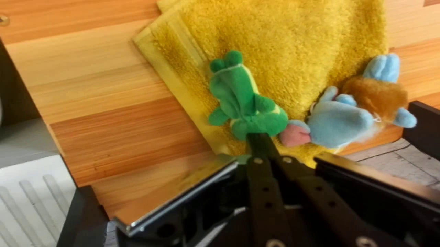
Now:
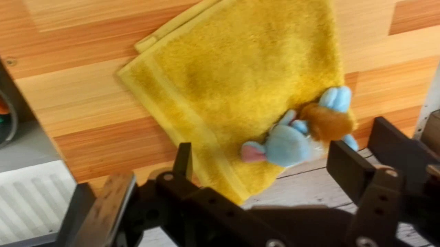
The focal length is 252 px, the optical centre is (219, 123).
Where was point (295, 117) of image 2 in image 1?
[338, 92]
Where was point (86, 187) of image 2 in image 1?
[90, 191]
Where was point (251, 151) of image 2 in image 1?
[294, 130]
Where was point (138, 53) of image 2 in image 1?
[161, 12]
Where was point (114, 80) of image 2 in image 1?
[130, 48]
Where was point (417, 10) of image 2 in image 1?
out of view
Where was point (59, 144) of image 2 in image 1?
[56, 134]
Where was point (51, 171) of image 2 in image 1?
[45, 170]
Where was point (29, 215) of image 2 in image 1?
[11, 233]
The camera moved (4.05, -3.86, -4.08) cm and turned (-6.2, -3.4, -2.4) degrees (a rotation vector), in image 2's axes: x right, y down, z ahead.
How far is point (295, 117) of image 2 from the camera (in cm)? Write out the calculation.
In image 1: (338, 92)
Lens distortion: small
With the camera's turn undone = (338, 92) rotated by (6.2, 3.4, 2.4) degrees = (361, 68)
Shift in x = 361 - 295 = 66 px
Pixels from centre = 361 - 219 = 142 px
Depth = (focal length * move right - pixels from centre * move ahead) / shift = (252 * 4.05 - 142 * (-4.08)) / 66 = (1020.6 - (-579.36)) / 66 = 1599.96 / 66 = 24.2 cm
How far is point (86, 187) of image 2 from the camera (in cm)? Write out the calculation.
In image 1: (90, 191)
Lens distortion: small
With the camera's turn undone = (90, 191) rotated by (6.2, 3.4, 2.4) degrees = (109, 156)
Shift in y = 156 - 187 = -31 px
Pixels from centre = 156 - 123 = 33 px
Depth = (focal length * move down - pixels from centre * move ahead) / shift = (252 * (-3.86) - 33 * (-4.08)) / (-31) = (-972.72 - (-134.64)) / (-31) = -838.08 / (-31) = 27.0 cm
